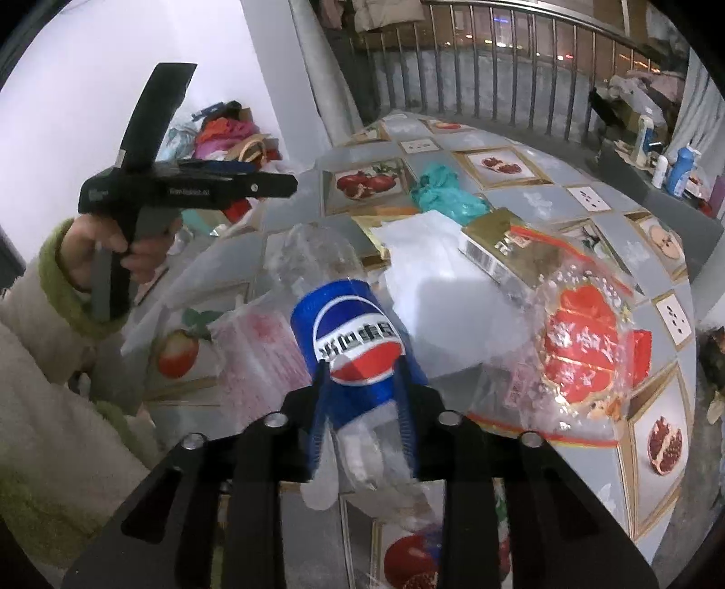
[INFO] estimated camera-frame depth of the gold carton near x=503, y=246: 17.2 centimeters
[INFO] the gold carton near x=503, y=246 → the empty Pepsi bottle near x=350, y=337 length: 12.3 centimeters
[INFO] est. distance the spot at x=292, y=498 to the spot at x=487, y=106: 241.4 centimeters
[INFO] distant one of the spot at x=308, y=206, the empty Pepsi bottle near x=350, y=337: the spot at x=308, y=206
